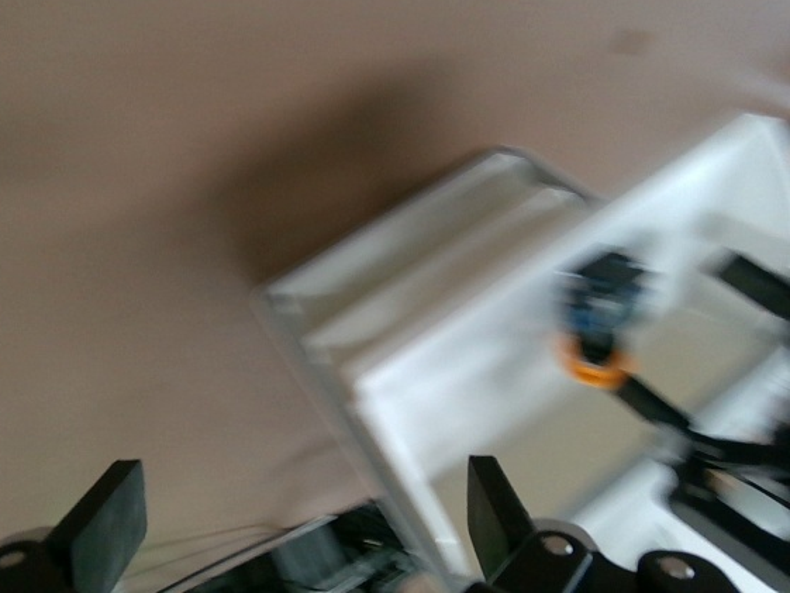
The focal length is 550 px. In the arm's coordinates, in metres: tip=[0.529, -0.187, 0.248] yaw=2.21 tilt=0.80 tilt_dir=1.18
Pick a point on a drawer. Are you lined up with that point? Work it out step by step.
Drawer: pixel (451, 268)
Where the gripper would land if lowered straight down: (125, 115)
Error right in the picture ~ 0.199 m
Error up in the picture ~ -0.149 m
Picture right, in the arm's axes = (cos(yaw), sin(yaw)) = (cos(2.21), sin(2.21)) = (-0.597, 0.803)
Picture up, in the arm's axes = (-sin(yaw), cos(yaw)) = (-0.803, -0.597)
Move = error right * picture right + error up * picture up = 0.199 * (-0.597, 0.803) + (-0.149) * (-0.803, -0.597) = (0.001, 0.249) m
New position = tip + move = (0.529, -0.187) + (0.001, 0.249) = (0.530, 0.062) m
Length of the move = sqrt(0.001**2 + 0.249**2) = 0.249 m
Lined up (within 0.02 m)? 0.249 >= 0.02, so no
